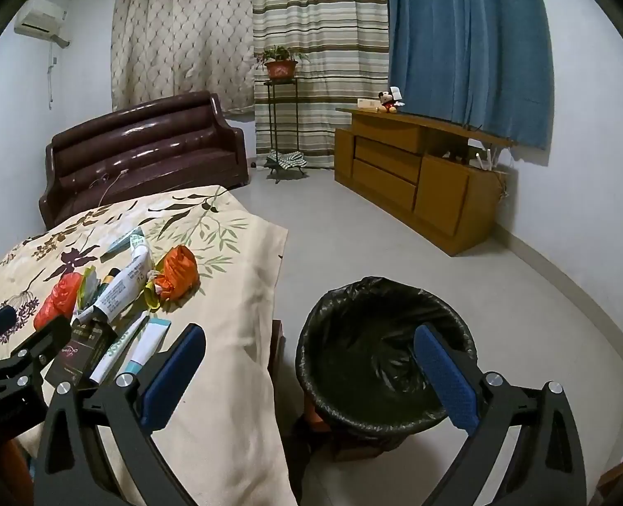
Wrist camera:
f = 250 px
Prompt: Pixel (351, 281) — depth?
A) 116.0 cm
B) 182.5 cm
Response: A)

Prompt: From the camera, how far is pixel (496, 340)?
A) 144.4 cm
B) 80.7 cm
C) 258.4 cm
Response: B)

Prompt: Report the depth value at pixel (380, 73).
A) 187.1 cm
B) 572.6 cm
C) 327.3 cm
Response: A)

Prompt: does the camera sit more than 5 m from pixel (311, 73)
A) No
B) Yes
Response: A)

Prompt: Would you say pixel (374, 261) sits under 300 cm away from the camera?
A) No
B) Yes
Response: B)

